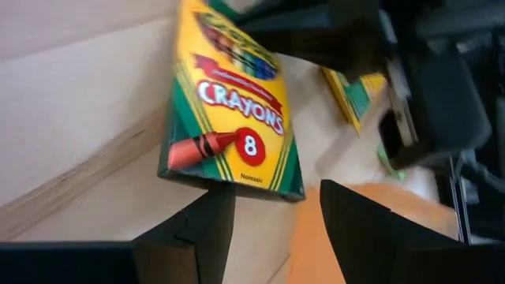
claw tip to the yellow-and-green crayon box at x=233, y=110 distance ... 0.040 m
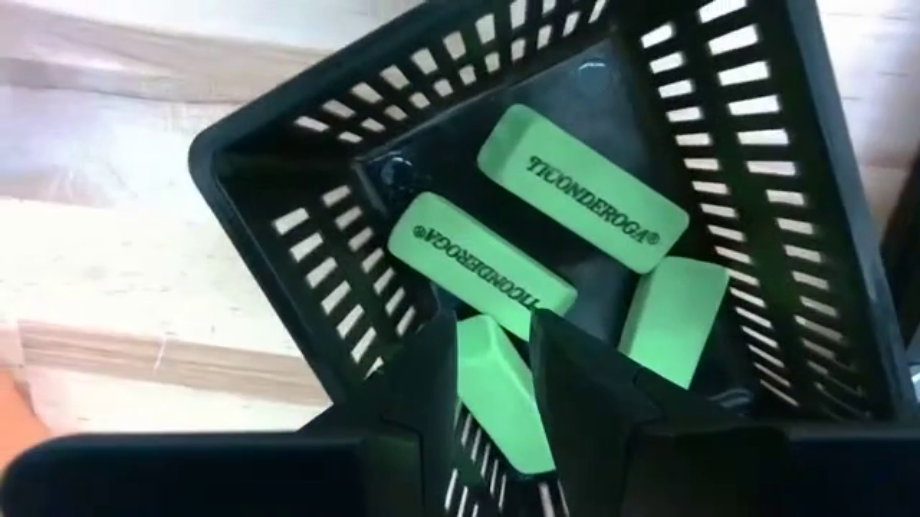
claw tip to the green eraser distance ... 0.040 m
